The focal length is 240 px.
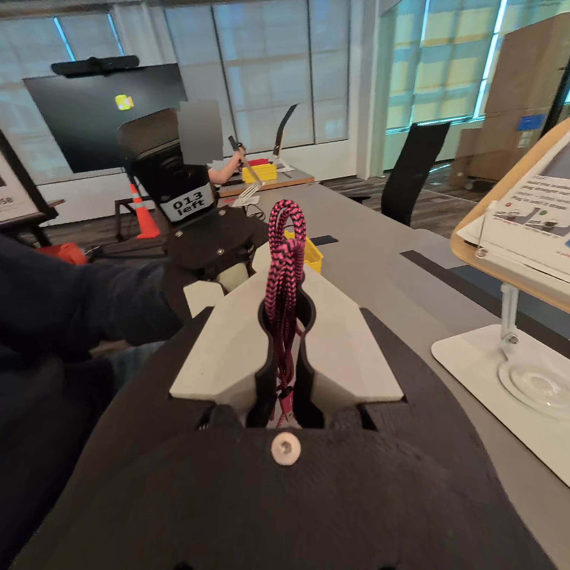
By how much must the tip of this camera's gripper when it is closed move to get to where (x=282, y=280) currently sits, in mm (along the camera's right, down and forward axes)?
(-2, 13, -53)

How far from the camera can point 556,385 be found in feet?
1.04

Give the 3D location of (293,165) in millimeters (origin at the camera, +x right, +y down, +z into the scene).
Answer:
(175, -2472, 4934)

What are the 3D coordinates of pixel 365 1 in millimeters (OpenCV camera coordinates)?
(1290, -4570, 3857)

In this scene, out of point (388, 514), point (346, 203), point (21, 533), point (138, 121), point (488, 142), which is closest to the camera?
point (388, 514)

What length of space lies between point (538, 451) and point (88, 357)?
27.58 inches

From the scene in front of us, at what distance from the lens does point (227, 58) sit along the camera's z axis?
13.125 feet

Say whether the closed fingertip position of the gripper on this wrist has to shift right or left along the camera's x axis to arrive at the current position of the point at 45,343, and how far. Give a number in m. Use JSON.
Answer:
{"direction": "left", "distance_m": 0.337}

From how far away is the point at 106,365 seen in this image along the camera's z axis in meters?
0.43

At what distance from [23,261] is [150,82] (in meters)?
3.71

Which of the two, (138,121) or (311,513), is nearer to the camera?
(311,513)

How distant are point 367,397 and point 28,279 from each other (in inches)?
17.01

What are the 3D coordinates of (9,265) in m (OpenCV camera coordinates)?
(-0.340, -0.024, 0.295)

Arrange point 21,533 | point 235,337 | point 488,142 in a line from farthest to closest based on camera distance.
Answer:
1. point 488,142
2. point 21,533
3. point 235,337

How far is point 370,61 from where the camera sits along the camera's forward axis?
13.450ft

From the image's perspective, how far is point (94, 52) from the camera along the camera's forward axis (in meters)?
3.51

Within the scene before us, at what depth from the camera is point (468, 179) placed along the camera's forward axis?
3511 millimetres

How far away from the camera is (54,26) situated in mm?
3300

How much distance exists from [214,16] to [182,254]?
5.54m

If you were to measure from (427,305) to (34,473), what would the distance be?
629mm

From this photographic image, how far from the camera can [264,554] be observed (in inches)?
1.47

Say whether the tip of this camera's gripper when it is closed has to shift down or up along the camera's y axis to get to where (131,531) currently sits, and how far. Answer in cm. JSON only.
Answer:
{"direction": "down", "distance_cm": 5.5}

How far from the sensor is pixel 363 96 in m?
4.48

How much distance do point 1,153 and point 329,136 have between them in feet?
17.58

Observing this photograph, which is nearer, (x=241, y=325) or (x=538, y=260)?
(x=241, y=325)

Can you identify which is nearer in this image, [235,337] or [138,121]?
[235,337]

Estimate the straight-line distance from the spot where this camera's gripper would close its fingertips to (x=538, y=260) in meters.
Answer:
0.30
